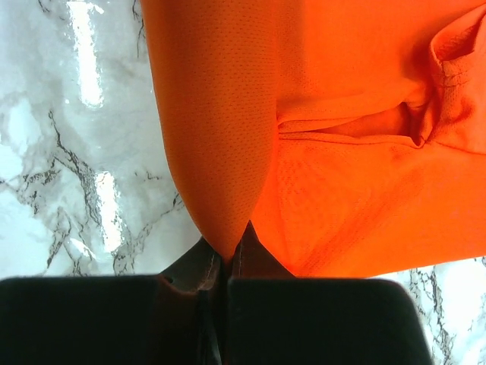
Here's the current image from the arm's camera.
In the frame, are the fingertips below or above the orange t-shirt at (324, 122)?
The fingertips appear below the orange t-shirt at (324, 122) in the frame.
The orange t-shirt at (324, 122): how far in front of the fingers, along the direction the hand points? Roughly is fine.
About 0.05 m, forward only.
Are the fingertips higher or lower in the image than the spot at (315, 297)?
In the image, the fingertips appear higher than the spot at (315, 297).
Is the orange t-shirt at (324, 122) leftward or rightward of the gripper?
Hmm, right.
